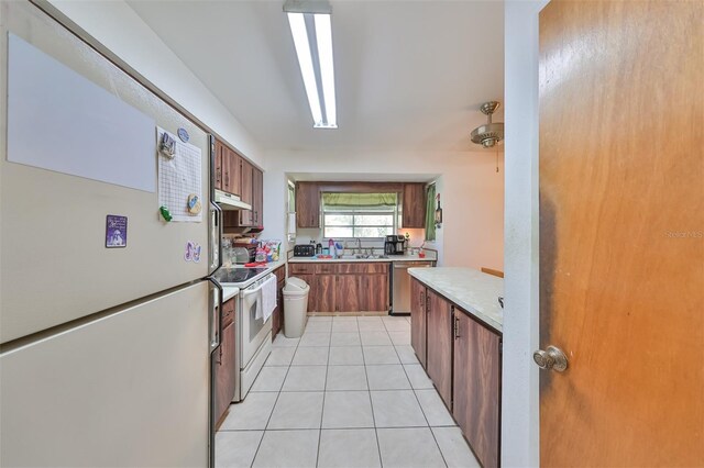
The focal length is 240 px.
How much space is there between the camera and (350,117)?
2.46 metres

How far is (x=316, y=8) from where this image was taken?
3.89 ft

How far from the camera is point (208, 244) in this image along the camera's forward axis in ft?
3.31

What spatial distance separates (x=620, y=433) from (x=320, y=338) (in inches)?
106

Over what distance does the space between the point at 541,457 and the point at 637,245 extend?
738 mm

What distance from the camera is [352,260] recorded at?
12.1 feet

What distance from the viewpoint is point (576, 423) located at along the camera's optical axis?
25.4 inches

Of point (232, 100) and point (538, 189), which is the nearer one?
point (538, 189)

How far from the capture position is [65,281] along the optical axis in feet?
1.62

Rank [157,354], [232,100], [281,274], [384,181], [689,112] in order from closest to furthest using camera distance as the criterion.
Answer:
[689,112] → [157,354] → [232,100] → [281,274] → [384,181]

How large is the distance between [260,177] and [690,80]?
11.6 feet

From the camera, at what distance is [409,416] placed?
5.49 feet

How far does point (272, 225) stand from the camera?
3.47 m

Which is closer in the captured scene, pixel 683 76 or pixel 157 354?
pixel 683 76

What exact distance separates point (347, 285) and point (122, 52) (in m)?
3.21

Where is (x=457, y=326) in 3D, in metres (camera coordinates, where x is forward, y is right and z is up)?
(1.48, 0.65, -0.57)

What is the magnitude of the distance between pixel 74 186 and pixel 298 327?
2740 mm

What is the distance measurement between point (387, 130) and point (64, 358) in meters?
2.90

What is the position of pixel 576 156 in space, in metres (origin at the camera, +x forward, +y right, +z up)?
(0.64, 0.60, 0.21)

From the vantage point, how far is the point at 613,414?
1.84 feet

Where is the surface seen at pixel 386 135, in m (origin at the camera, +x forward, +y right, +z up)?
(2.95, 0.43, 1.21)

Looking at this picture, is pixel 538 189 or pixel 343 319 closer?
pixel 538 189

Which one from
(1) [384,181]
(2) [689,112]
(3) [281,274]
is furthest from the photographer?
(1) [384,181]
